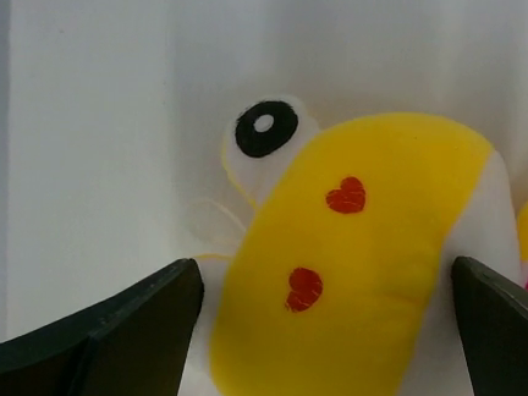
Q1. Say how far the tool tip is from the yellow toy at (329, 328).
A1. 24 mm.

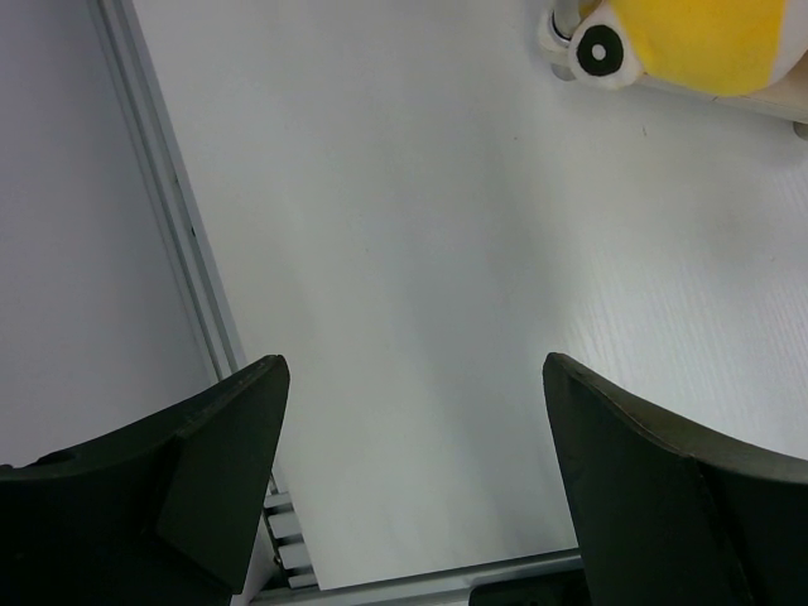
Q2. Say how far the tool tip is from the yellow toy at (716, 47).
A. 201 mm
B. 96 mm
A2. A. 201 mm

